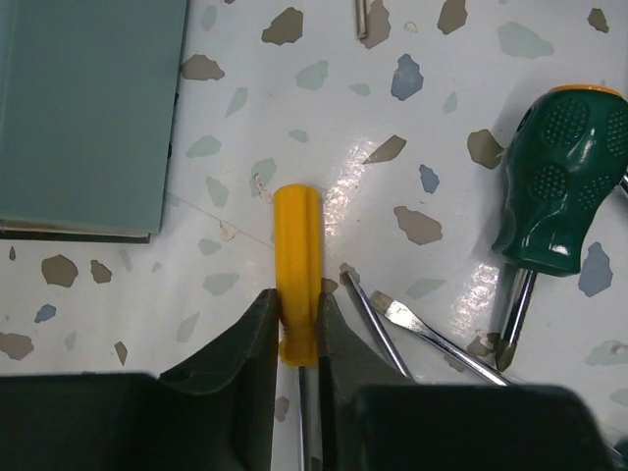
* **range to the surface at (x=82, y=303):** 0.17 m.
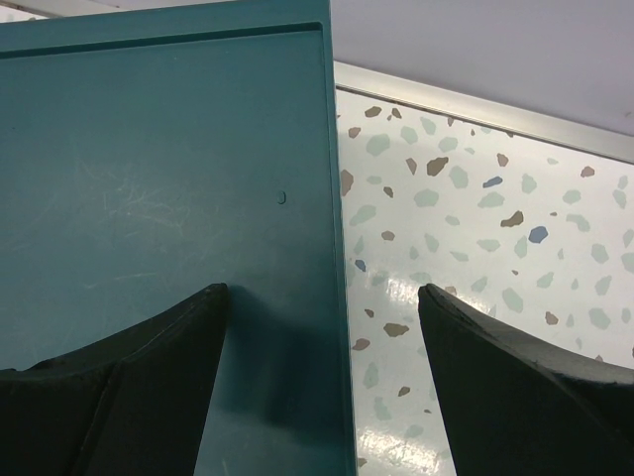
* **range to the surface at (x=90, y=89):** 0.16 m.
